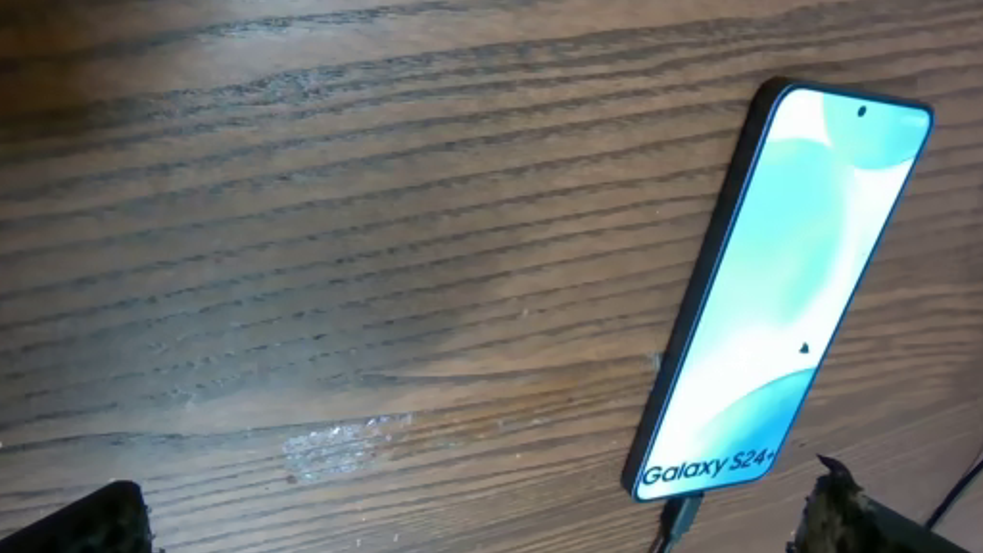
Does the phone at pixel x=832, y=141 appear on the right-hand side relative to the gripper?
Yes
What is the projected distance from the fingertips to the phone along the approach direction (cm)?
Around 12.1 cm forward.
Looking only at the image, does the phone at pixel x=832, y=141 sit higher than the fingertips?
Yes.
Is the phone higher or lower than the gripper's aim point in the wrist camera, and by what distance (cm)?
3.2 cm up in the wrist view.
